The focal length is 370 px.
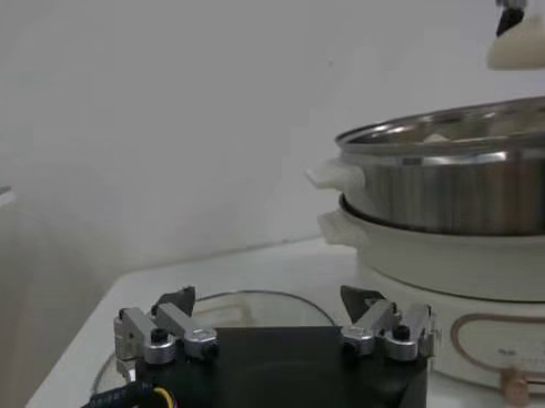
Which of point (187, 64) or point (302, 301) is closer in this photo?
point (302, 301)

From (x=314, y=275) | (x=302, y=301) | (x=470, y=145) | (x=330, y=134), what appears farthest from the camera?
(x=330, y=134)

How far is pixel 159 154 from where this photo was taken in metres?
0.674

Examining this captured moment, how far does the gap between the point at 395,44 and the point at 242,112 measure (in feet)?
0.978

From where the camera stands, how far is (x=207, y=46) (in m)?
0.637

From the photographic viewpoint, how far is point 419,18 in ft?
2.153

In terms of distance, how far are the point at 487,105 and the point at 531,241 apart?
30.0cm

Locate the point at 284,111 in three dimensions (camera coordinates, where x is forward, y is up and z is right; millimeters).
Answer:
(677, 170, 21)

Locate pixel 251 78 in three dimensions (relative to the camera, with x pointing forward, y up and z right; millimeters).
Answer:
(657, 226, -39)

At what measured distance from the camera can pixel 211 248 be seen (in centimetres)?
72.9

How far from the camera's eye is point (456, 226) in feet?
0.926

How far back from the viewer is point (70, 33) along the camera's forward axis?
61.0 centimetres

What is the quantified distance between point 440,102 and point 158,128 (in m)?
0.525

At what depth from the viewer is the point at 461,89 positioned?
0.693 meters

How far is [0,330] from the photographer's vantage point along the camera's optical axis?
2.380 feet

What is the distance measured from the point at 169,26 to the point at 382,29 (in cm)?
37.4

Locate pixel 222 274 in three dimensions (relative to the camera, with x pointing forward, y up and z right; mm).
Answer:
(640, -124, -90)

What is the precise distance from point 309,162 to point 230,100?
0.616ft

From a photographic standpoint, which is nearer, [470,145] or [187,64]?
[470,145]

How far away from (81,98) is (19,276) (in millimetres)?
385

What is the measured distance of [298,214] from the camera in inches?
28.72

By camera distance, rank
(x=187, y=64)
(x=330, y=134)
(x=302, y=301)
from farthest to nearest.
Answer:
(x=330, y=134), (x=187, y=64), (x=302, y=301)

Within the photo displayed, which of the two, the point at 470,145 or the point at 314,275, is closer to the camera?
the point at 470,145
